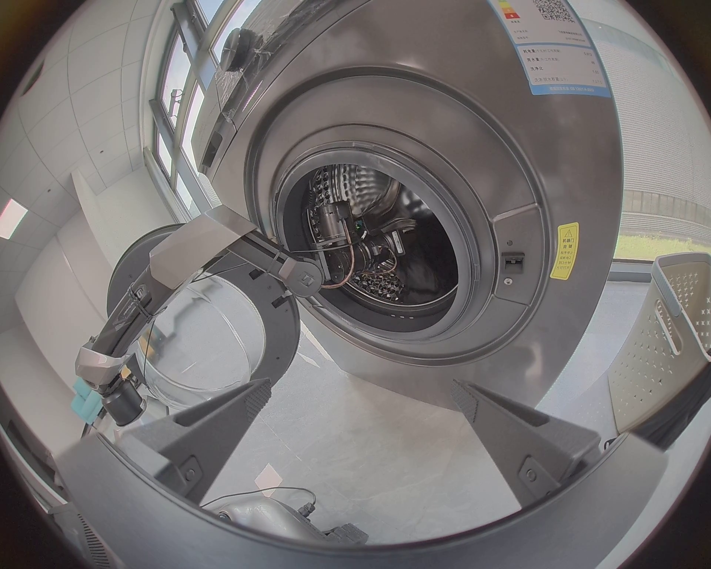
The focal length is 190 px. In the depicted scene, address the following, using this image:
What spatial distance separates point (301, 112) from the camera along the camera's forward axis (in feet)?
0.518

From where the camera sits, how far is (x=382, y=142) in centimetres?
15.0

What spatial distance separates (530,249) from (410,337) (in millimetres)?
232

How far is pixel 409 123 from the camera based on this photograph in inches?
4.97

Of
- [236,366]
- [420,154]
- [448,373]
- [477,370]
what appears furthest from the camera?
[236,366]

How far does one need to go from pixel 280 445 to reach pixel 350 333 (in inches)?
20.34

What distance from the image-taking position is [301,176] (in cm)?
21.6

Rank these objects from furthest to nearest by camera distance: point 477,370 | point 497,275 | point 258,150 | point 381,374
point 381,374 → point 477,370 → point 258,150 → point 497,275

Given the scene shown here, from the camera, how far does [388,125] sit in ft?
0.446

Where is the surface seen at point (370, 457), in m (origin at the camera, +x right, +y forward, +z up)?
(0.040, 0.415, -0.478)

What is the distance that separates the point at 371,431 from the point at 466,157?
25.34 inches

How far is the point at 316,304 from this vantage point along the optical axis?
0.454 meters

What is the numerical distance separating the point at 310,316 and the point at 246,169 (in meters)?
0.354

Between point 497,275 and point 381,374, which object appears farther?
point 381,374

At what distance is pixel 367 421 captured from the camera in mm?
511

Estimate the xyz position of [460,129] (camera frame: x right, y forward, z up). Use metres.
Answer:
(0.079, 0.109, 0.116)

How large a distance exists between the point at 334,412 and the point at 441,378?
41.3 cm

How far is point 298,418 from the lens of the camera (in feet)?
1.949

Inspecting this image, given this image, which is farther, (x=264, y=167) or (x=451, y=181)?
(x=264, y=167)

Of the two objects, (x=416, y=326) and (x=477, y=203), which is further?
(x=416, y=326)

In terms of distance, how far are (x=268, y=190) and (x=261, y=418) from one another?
0.821m

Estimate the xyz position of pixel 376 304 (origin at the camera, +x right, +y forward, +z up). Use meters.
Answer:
(0.044, 0.420, -0.045)

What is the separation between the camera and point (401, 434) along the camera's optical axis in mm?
441
